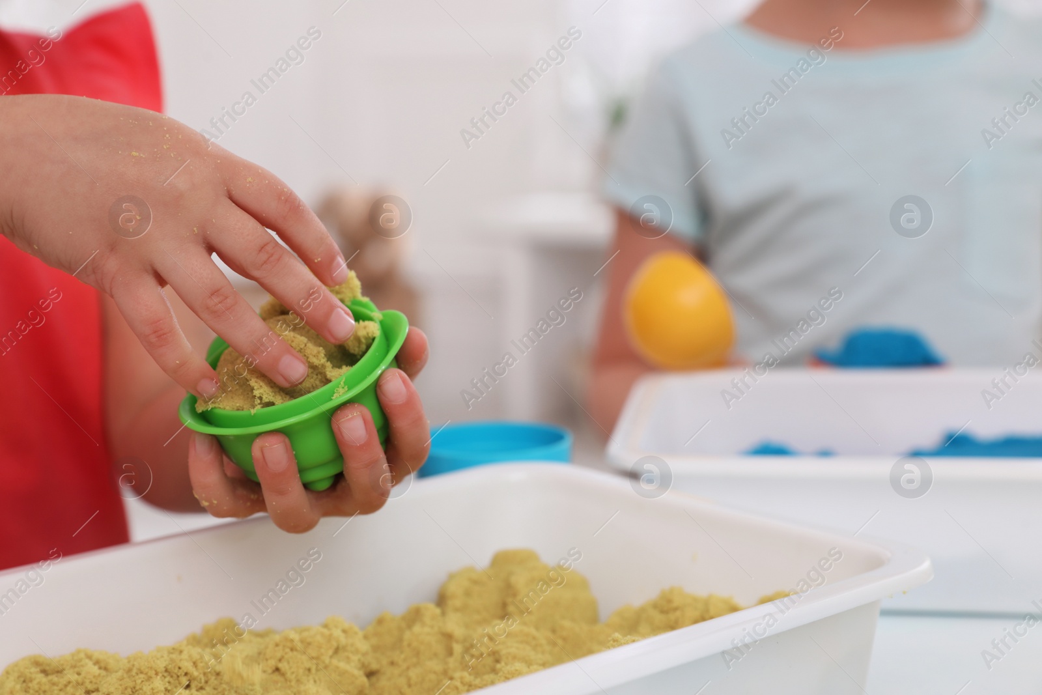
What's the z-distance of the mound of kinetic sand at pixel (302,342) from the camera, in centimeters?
About 44.2 centimeters.
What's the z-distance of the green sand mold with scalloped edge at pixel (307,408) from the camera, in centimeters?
About 42.7 centimeters.
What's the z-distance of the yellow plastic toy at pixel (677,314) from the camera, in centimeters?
About 69.8 centimeters.
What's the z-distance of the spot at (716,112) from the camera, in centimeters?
About 87.1 centimeters.
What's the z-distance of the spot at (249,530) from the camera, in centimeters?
About 47.2 centimeters.
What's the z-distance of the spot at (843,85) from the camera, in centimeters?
About 85.1 centimeters.
